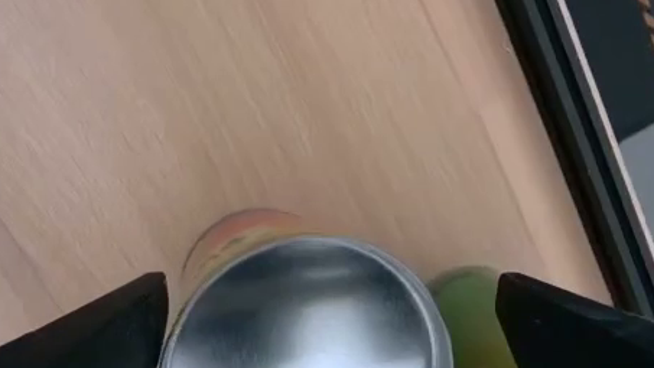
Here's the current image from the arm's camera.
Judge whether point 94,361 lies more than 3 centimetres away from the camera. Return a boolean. true
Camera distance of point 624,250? It's roughly 27.7 centimetres from the lens.
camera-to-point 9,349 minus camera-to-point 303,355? I'd say -4.5 centimetres.
